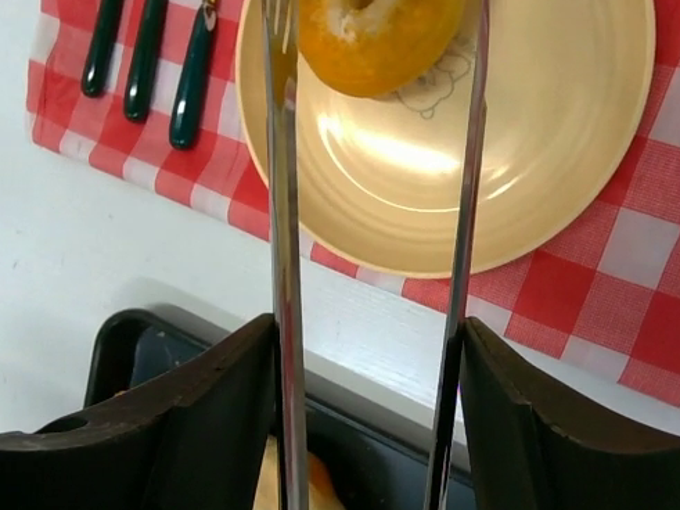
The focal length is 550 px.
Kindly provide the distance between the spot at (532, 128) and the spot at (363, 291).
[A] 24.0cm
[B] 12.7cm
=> B
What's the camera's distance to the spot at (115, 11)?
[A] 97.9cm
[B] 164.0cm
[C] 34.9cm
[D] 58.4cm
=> C
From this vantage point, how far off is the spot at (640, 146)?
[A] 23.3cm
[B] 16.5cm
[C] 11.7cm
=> A
